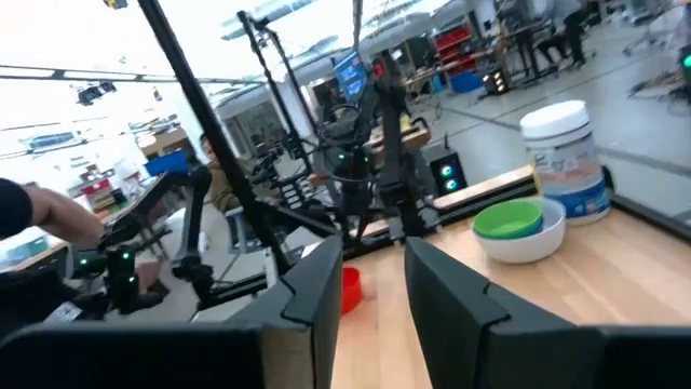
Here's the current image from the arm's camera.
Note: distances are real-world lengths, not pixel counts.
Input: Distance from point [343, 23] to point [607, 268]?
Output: 5478 millimetres
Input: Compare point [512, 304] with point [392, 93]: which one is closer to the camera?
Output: point [512, 304]
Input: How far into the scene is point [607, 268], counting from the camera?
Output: 524 millimetres
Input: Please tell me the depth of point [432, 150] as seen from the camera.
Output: 3091 millimetres
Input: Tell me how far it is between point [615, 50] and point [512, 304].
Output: 7406 millimetres
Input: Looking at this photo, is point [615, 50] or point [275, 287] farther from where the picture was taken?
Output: point [615, 50]
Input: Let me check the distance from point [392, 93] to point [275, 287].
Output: 834 millimetres
